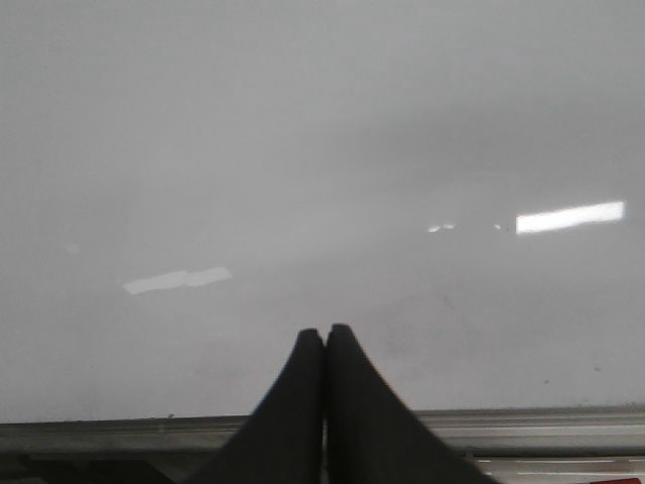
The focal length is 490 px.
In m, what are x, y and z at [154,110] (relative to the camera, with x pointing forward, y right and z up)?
(0.285, -0.099, 0.070)

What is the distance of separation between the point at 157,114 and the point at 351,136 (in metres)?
0.116

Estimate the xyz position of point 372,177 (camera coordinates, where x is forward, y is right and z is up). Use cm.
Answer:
(24.8, 2.3, 2.7)

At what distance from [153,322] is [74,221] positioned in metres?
0.082

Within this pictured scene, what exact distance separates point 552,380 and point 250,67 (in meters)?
0.216

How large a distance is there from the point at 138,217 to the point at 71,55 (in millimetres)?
107

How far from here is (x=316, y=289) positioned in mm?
262

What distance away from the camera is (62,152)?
1.009 ft

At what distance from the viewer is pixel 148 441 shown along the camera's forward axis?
11.52 inches

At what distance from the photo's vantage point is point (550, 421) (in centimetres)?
22.6

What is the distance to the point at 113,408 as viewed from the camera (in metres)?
0.310

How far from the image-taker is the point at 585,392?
0.736ft

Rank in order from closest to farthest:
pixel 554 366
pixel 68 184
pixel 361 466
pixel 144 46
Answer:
pixel 361 466 → pixel 554 366 → pixel 144 46 → pixel 68 184

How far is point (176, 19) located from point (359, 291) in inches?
7.11

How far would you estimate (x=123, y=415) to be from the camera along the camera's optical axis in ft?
1.007

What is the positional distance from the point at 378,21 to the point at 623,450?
0.223 meters

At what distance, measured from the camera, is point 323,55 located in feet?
0.826

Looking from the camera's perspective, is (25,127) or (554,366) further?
(25,127)

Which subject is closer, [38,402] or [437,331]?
[437,331]

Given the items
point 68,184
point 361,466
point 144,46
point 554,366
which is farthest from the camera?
point 68,184

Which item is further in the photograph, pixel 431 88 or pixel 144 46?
pixel 144 46

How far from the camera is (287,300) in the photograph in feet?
0.877

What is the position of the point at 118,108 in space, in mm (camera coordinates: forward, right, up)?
(293, -123, 73)
